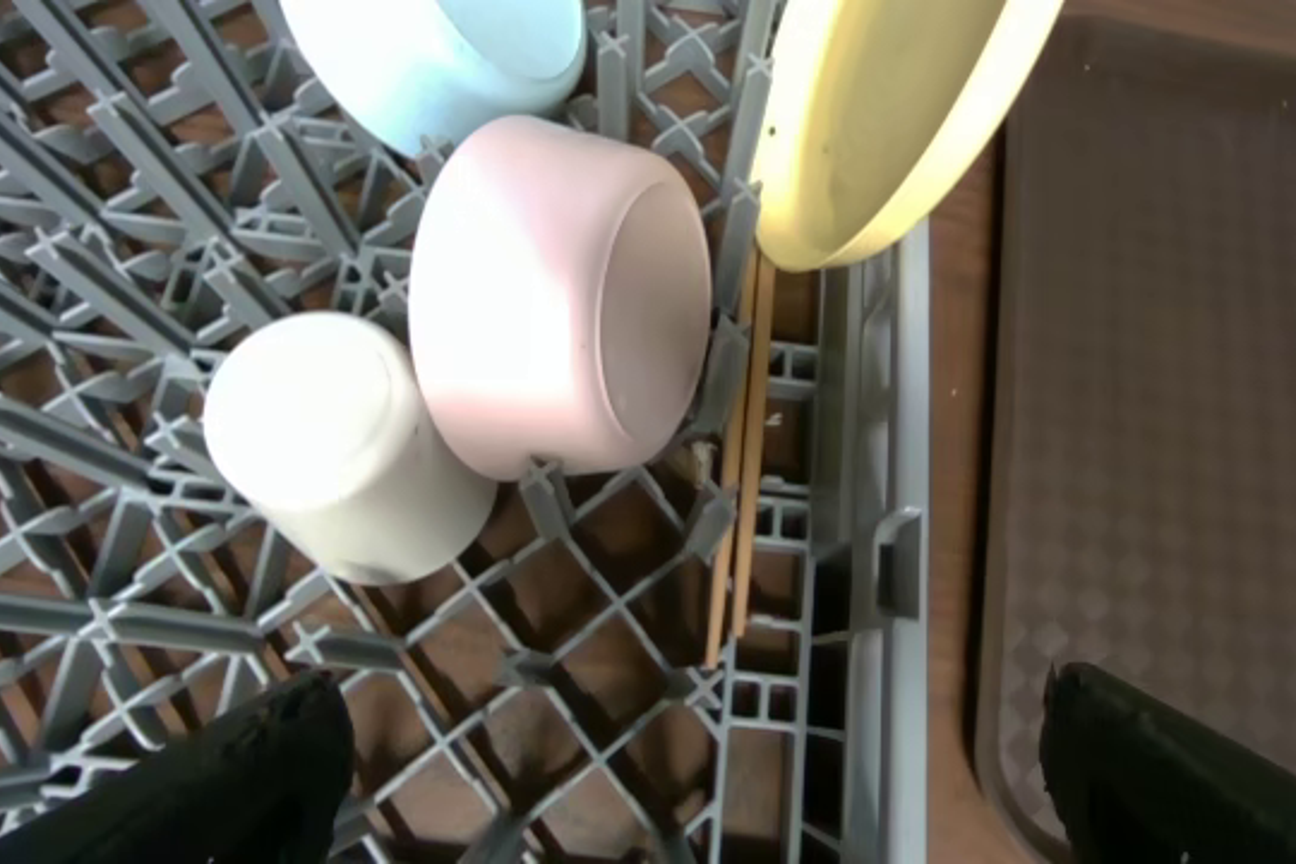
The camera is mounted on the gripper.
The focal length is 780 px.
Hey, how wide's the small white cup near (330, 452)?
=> Close to 2.1 in.
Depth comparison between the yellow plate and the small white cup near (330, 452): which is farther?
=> The yellow plate, by depth.
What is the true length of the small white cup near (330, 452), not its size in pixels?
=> Probably 3.8 in.
